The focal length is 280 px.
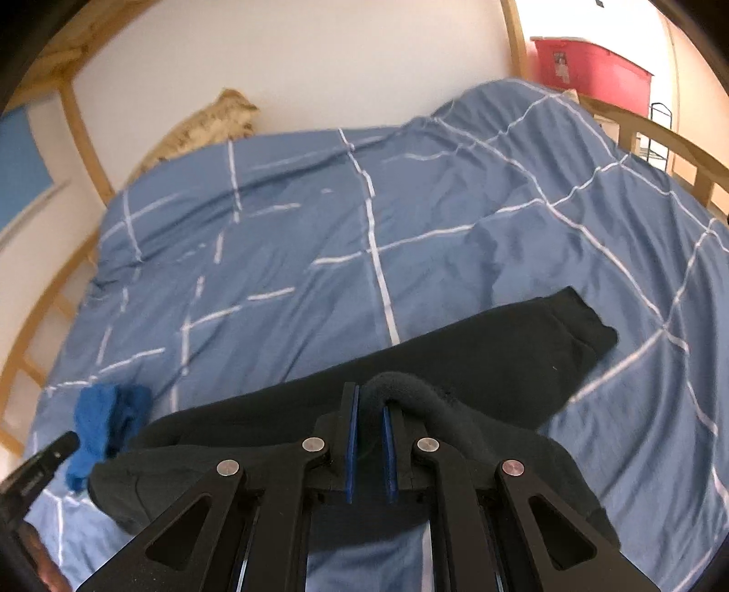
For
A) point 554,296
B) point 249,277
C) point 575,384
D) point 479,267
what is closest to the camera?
point 575,384

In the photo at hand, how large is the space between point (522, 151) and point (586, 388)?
0.552m

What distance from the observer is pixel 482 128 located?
23.74 inches

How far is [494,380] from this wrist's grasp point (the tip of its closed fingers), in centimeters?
13.9

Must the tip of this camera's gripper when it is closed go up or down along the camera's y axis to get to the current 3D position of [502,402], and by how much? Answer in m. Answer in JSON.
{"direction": "down", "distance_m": 0.035}

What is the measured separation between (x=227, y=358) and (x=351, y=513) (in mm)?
272

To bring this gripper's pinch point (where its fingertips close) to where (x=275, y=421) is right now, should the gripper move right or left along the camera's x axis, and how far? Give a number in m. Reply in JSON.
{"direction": "left", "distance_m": 0.087}

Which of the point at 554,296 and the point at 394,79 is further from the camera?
the point at 394,79

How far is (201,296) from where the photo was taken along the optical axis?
39.8 cm

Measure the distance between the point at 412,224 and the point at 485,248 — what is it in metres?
0.122

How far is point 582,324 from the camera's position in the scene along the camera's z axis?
0.225 meters

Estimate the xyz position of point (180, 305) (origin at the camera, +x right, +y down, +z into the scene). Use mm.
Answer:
(-322, -15, 402)

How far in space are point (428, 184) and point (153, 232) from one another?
69.2 centimetres

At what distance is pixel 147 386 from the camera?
1.076 feet

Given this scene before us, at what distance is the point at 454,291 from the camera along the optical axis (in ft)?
1.075

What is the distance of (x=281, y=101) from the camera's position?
754mm

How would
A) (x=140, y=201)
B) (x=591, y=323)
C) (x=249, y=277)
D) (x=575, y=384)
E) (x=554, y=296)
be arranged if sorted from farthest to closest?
(x=140, y=201) > (x=249, y=277) > (x=554, y=296) > (x=591, y=323) > (x=575, y=384)

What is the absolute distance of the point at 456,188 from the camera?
450 mm

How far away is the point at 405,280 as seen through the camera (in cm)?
35.6

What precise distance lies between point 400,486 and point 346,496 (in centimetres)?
1.4

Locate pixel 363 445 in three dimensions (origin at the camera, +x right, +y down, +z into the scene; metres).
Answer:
(-0.002, 0.052, 0.102)

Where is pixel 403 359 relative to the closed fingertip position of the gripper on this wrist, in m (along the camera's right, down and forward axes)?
(0.030, 0.004, 0.121)

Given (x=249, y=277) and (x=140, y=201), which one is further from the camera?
(x=140, y=201)

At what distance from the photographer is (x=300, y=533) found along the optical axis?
46 millimetres

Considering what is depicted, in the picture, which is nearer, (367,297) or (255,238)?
(367,297)

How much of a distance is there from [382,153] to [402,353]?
24.56 inches

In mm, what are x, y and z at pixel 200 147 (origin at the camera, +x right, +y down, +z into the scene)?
(-450, -444, 554)
